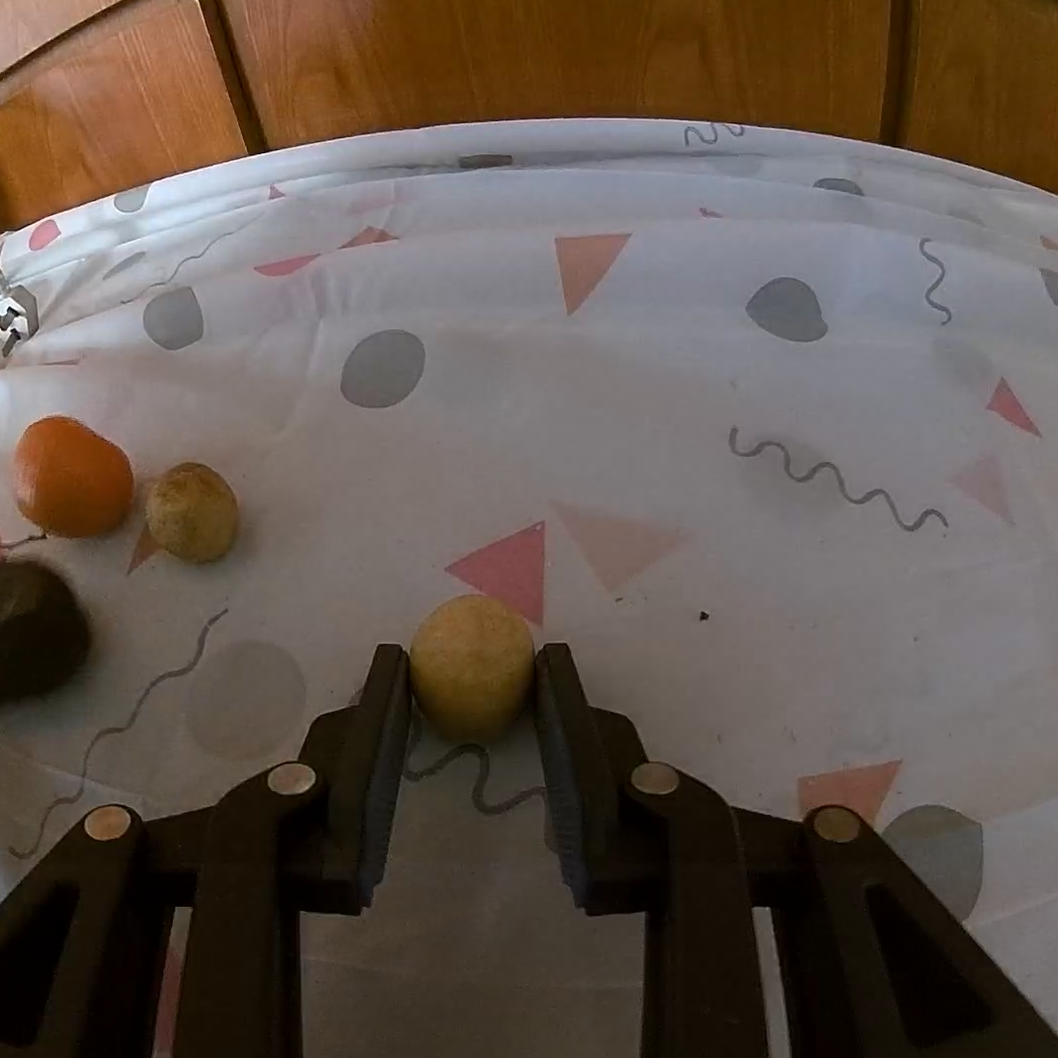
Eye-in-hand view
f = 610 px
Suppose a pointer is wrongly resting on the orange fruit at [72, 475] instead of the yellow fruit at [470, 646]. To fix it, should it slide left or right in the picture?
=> right
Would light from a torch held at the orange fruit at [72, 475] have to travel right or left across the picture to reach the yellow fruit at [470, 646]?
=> right
